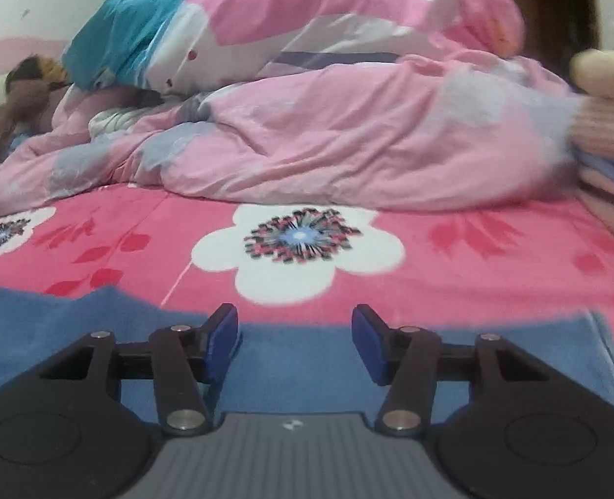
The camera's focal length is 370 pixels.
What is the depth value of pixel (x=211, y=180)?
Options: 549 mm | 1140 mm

549 mm

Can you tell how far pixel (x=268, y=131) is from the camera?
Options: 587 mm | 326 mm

587 mm

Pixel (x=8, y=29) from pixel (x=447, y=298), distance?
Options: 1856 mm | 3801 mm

1856 mm

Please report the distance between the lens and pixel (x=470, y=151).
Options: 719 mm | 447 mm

447 mm

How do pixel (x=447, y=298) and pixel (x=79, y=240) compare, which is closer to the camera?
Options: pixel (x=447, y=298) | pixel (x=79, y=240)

pixel (x=447, y=298)

